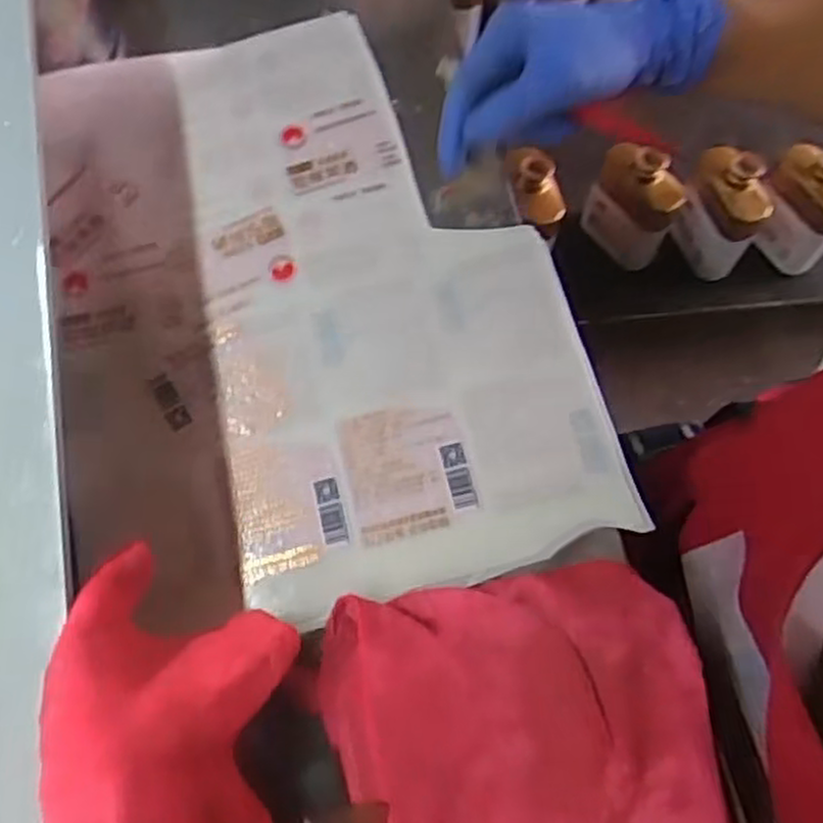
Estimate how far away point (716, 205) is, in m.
0.976
